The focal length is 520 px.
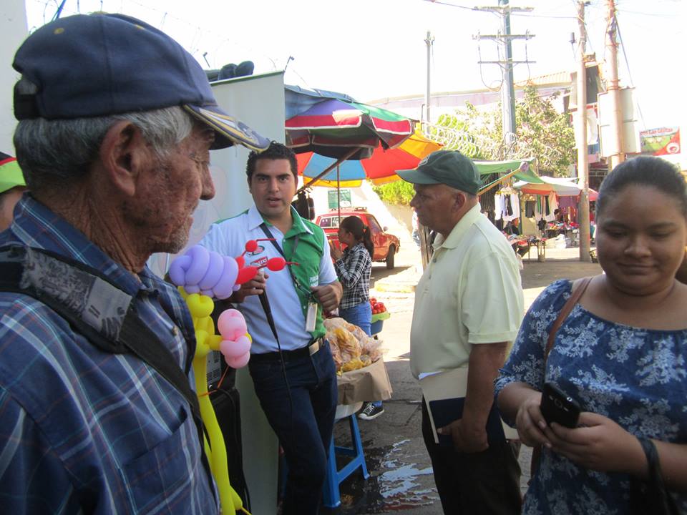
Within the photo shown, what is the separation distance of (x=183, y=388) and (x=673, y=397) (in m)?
1.24

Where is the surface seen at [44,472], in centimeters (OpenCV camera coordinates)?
(-43, 31, 75)

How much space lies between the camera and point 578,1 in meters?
19.2

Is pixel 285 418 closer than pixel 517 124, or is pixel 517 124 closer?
pixel 285 418

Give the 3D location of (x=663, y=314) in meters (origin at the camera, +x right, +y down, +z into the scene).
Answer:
(0.92, 0.16, 1.50)

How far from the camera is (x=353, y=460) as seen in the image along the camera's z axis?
3.89 meters

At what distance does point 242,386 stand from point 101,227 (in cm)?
220

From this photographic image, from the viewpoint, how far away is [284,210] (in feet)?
9.62

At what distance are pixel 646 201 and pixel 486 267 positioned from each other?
3.01 feet

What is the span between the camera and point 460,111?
2577 cm

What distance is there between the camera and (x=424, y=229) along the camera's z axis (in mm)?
10430

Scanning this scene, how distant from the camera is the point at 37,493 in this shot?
0.74m

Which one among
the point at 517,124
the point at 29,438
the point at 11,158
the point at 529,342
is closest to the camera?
the point at 29,438

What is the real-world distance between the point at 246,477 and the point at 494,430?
143 cm

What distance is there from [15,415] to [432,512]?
337cm

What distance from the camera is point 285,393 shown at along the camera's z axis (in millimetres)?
2621

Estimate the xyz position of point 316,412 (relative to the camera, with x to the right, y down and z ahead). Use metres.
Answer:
(-0.15, 0.84, 2.84)

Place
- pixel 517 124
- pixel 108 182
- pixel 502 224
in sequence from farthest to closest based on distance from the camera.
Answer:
pixel 517 124, pixel 502 224, pixel 108 182

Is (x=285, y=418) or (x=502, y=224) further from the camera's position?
(x=502, y=224)

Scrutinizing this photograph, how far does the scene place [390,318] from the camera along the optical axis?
9.91 m

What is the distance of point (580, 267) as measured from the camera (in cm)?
1639

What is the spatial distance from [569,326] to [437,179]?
1.23m

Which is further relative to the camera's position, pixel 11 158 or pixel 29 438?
pixel 11 158
